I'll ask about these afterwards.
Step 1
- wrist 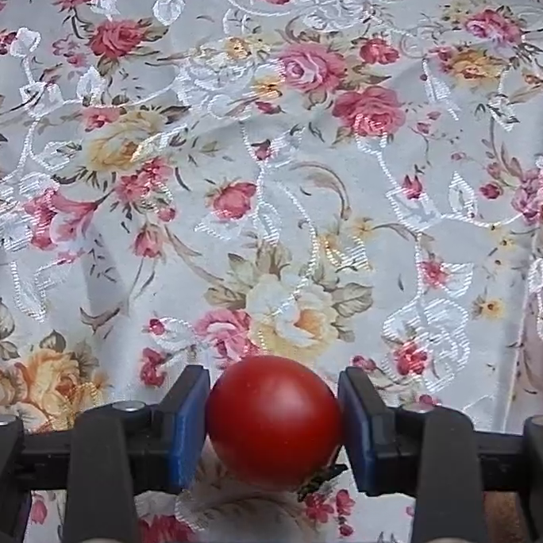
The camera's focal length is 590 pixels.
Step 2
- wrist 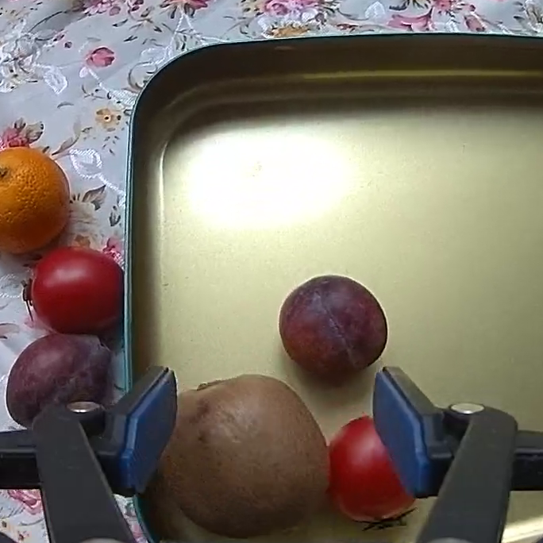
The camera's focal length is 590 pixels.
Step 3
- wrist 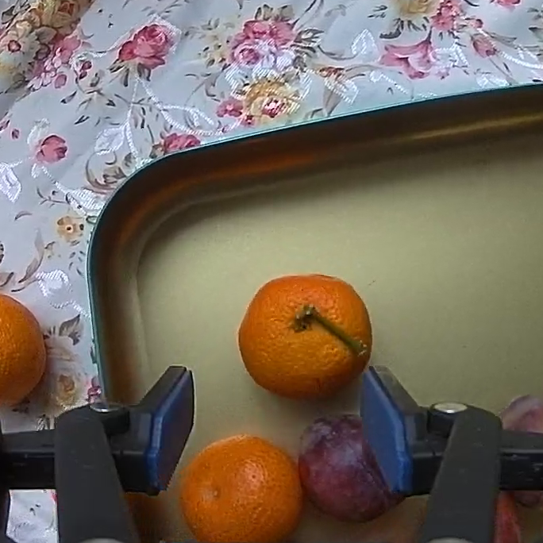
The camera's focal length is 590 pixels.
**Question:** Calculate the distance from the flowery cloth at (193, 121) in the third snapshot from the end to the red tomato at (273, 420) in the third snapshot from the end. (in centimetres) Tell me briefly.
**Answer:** approx 12.5 cm

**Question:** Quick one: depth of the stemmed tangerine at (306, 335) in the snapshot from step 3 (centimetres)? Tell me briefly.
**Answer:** Approximately 18.2 cm.

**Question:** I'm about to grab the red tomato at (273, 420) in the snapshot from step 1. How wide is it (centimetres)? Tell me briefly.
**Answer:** 3.1 cm

